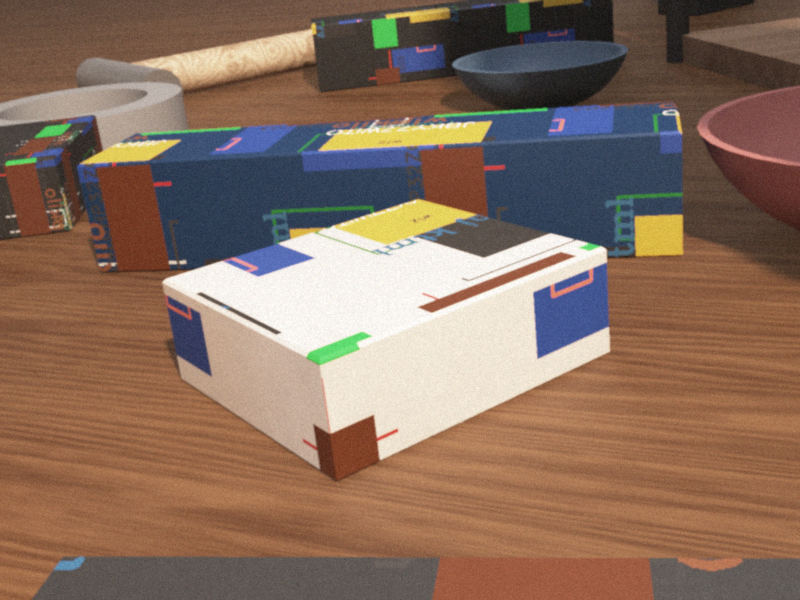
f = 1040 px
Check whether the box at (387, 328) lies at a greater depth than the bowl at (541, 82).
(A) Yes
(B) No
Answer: (B)
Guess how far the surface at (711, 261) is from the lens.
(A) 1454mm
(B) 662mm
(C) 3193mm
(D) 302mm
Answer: (D)
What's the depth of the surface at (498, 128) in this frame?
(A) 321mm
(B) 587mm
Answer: (A)
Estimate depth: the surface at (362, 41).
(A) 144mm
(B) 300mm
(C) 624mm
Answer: (C)
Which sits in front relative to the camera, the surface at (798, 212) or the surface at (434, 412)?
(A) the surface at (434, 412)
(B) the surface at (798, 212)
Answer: (A)
